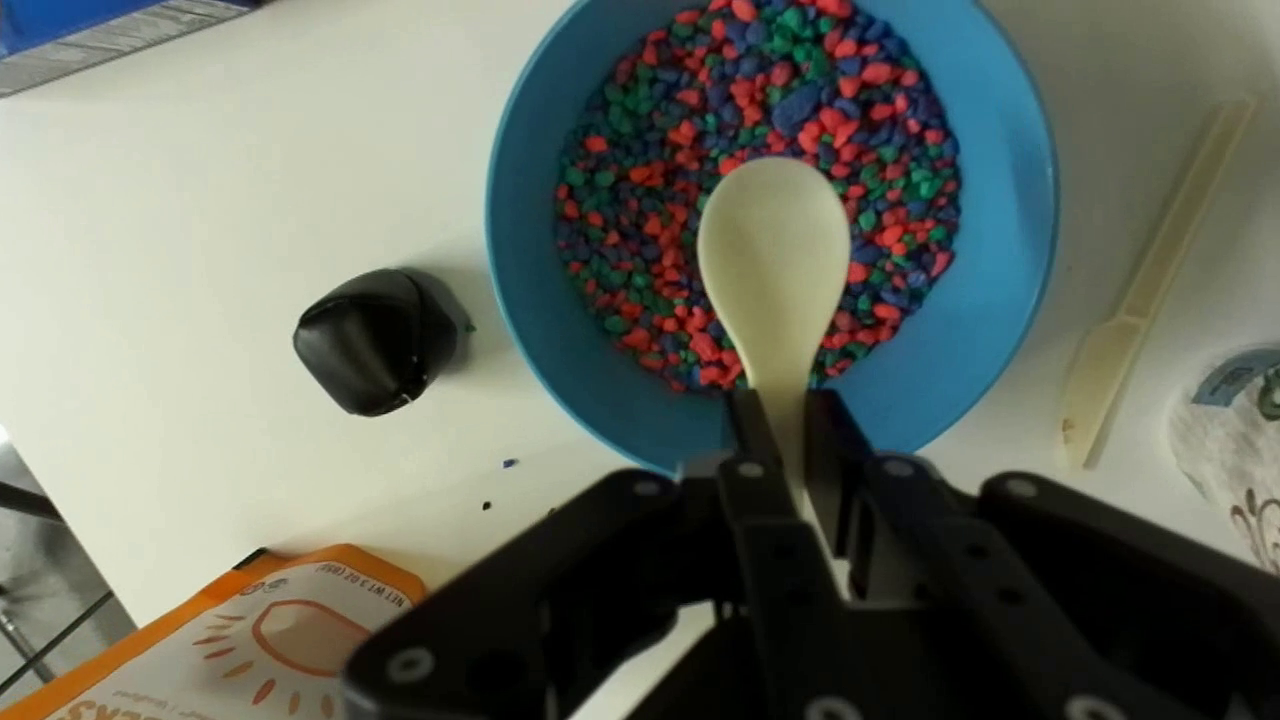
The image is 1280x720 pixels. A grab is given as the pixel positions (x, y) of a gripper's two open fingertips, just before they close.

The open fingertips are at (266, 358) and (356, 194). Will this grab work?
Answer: No

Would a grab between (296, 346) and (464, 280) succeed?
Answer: Yes

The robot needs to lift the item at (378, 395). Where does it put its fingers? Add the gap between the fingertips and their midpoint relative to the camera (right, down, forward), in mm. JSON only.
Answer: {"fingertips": [[338, 256], [440, 409]], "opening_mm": 75, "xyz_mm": [-107, -12, 306]}

